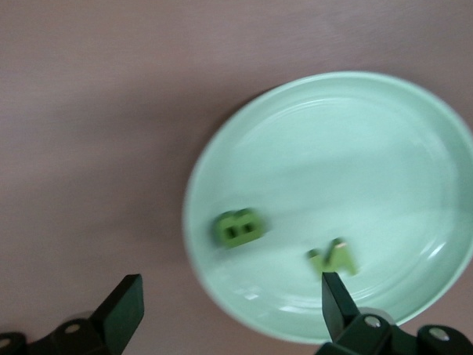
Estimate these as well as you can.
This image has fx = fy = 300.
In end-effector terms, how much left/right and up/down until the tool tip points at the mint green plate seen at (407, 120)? 0.113m to the right / 0.087m up
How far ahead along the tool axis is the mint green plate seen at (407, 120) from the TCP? Approximately 0.043m
